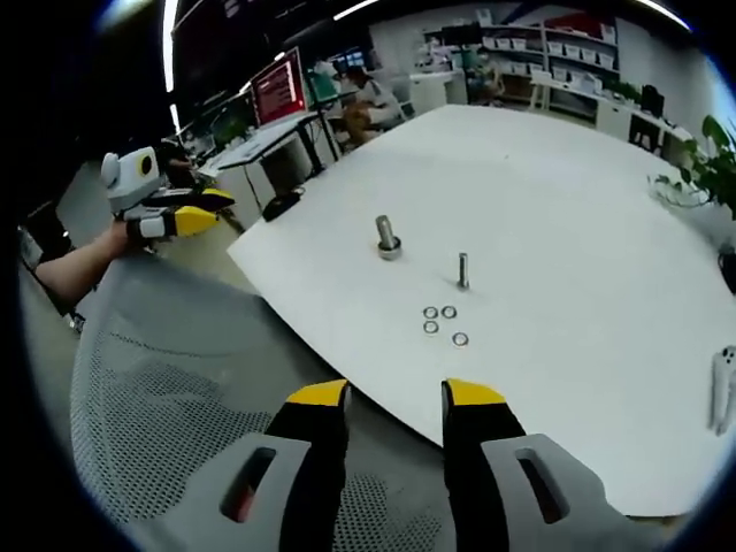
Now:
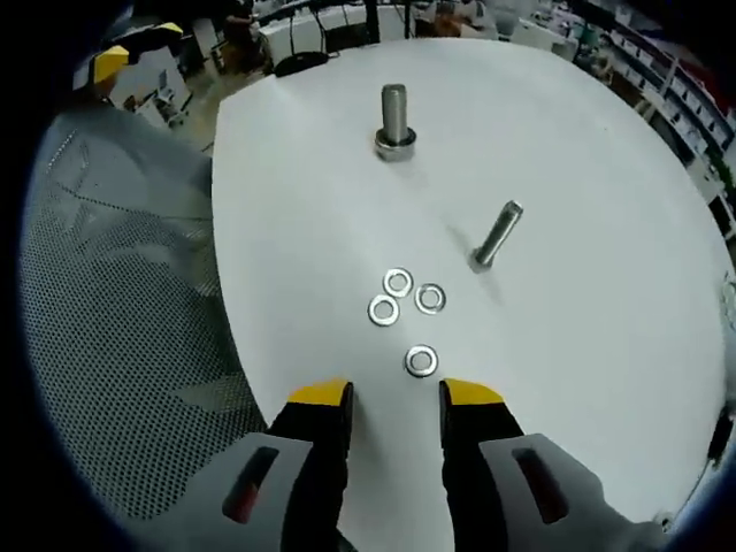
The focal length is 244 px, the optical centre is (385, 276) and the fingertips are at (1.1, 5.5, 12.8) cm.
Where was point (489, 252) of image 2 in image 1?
[464, 280]
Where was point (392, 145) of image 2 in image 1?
[390, 250]
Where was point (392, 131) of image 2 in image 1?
[387, 242]
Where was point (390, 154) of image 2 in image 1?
[391, 256]
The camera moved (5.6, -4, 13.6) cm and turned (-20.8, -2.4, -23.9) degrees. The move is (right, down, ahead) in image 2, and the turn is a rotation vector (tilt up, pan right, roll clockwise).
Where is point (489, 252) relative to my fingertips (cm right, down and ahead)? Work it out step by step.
In image 1: (464, 280)
Lens distortion: too large to triangulate
Estimated depth ≈ 13.8 cm
Right of the camera ≈ 6.3 cm
Down from the camera ≈ -1.4 cm
Offset = (right, down, depth) - fingertips = (6.3, -1.4, 13.8) - (1.1, 5.5, 12.8) = (5.2, -6.9, 1.0) cm
If I closed now, would that point be between the fingertips? no
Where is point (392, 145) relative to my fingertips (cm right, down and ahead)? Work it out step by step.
In image 1: (390, 250)
Lens distortion: small
Corrected for the turn = (390, 250) rotated by (20.8, 2.4, 23.9) degrees = (432, 162)
Shift in x = 432 - 392 = 40 px
Pixels from centre = 432 - 385 = 47 px
Depth = (focal length · move right - pixels from centre · move ahead) / shift = (244 · 5.6 - 47 · 13.6) / 40 = (1366.4 - 639.2) / 40 = 727.2 / 40 = 18.2 cm
Right of the camera ≈ 0.6 cm
Down from the camera ≈ -10.8 cm
Offset = (right, down, depth) - fingertips = (0.6, -10.8, 18.2) - (1.1, 5.5, 12.8) = (-0.5, -16.3, 5.4) cm
If I closed now, would that point be between the fingertips? no
